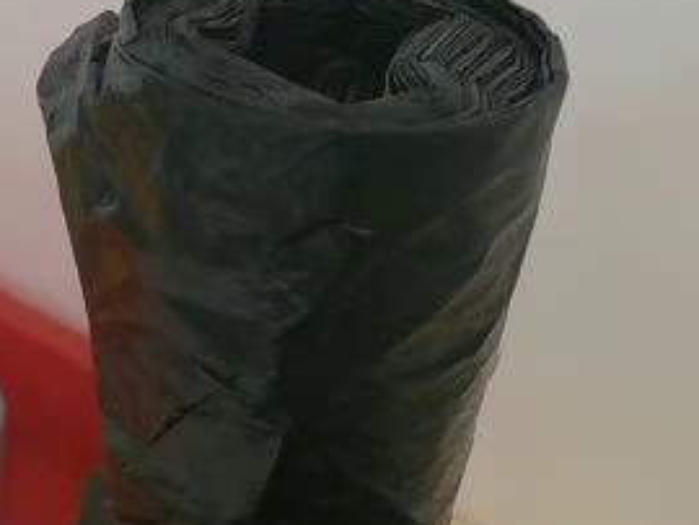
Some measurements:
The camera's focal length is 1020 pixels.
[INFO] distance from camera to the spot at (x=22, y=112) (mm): 409
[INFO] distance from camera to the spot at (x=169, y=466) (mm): 103
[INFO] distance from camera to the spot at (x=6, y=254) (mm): 443
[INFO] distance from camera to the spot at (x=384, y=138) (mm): 80
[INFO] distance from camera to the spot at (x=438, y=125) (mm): 82
